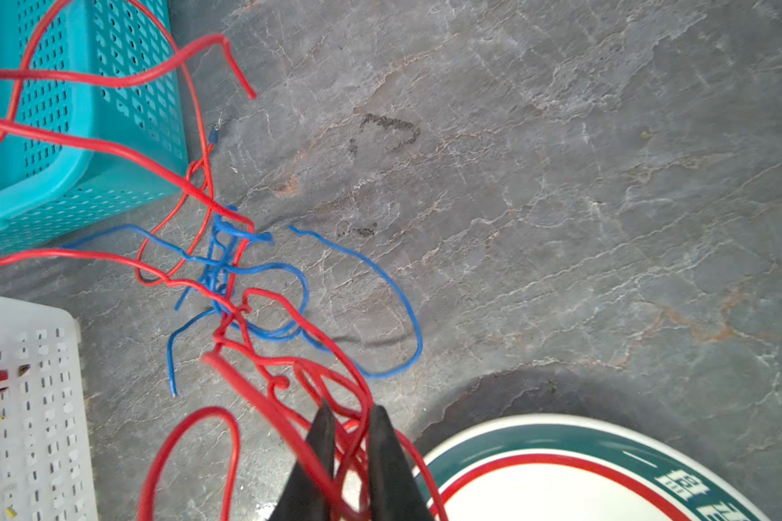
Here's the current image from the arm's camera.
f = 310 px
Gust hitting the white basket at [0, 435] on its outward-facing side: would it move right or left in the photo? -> right
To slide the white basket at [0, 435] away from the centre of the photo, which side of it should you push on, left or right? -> right
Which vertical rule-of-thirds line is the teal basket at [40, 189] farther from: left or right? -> right
